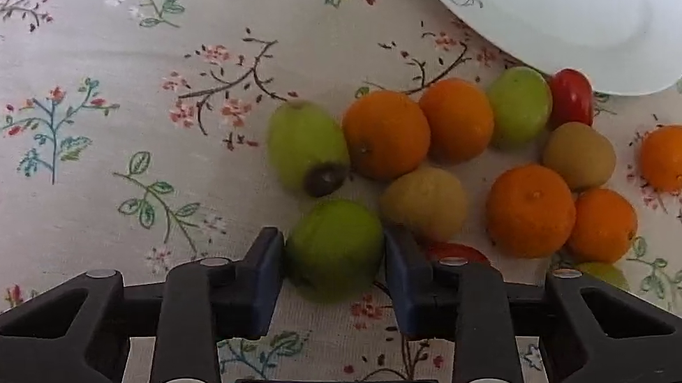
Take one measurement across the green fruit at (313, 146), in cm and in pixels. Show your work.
Physical size ≈ 2.6 cm
Opposite edges: (269, 160), (343, 137)
Size in pixels = √((343 - 269)² + (160 - 137)²) = 77 px
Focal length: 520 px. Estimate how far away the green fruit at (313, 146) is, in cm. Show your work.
Distance from the camera = focal length · physical size / size in pixels = 520 · 2.6 / 77 = 17.6 cm
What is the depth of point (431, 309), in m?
0.098
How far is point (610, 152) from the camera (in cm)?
19.0
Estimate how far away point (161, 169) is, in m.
0.180
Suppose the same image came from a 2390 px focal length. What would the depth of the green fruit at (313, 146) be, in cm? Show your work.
Distance from the camera = focal length · physical size / size in pixels = 2390 · 2.6 / 77 = 80.7 cm
